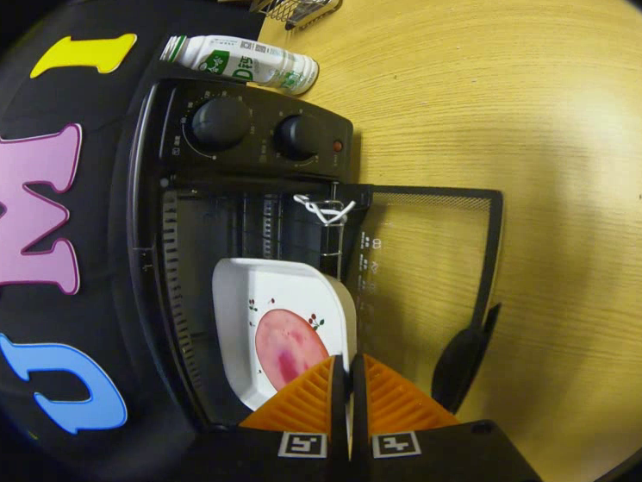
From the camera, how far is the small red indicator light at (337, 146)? 22.5 cm.
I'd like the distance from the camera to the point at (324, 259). Looks like 23.8 cm.
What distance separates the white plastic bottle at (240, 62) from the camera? Estimated at 24.2 cm.
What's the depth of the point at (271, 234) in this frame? I'd estimate 30.0 cm.
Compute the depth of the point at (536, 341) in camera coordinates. That's 15.6 cm.
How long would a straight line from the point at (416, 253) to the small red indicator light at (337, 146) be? Best guess: 12.4 cm.
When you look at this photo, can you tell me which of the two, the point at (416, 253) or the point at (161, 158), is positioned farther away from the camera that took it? Probably the point at (416, 253).
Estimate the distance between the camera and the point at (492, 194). Its depth is about 15.7 cm.
